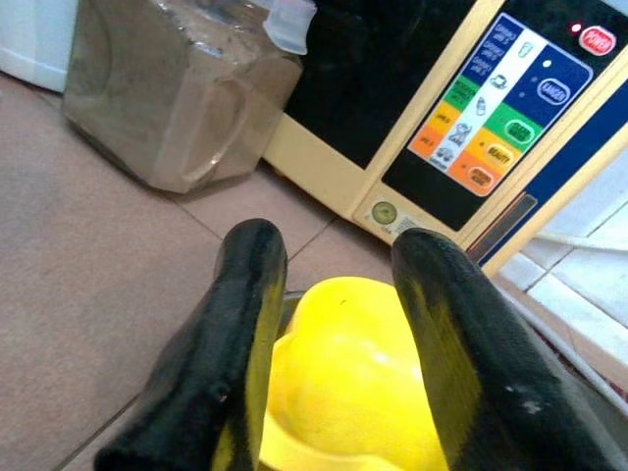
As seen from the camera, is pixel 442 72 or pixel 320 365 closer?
pixel 320 365

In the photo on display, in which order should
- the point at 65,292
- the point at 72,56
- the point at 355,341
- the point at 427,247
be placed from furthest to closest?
the point at 72,56 → the point at 355,341 → the point at 65,292 → the point at 427,247

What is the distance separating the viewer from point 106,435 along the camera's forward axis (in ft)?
0.474

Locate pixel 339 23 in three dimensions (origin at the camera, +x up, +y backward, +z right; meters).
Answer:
(0.144, -0.266, 0.016)

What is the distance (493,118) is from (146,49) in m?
0.211

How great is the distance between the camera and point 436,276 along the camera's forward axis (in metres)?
0.082

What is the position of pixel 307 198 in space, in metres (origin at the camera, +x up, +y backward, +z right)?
(0.033, -0.350, -0.007)

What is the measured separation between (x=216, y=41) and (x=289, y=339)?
0.508 ft

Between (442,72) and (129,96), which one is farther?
(442,72)

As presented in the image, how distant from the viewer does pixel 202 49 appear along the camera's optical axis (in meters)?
0.201

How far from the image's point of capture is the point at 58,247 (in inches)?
7.62

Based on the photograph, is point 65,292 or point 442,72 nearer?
point 65,292

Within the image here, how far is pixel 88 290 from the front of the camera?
184 mm

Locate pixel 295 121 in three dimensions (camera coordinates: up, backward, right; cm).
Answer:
(8.7, -30.2, -1.5)

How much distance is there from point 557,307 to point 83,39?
505mm

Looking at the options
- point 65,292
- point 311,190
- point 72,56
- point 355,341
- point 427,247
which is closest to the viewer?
point 427,247

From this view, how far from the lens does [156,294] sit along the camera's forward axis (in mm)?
202

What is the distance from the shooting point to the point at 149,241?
0.227 m

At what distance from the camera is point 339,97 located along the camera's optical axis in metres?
0.283

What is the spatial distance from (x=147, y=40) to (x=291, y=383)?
188 mm

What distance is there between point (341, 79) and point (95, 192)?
6.96 inches

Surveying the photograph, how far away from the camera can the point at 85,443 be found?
140 millimetres

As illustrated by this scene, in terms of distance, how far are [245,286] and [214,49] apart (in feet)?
0.564
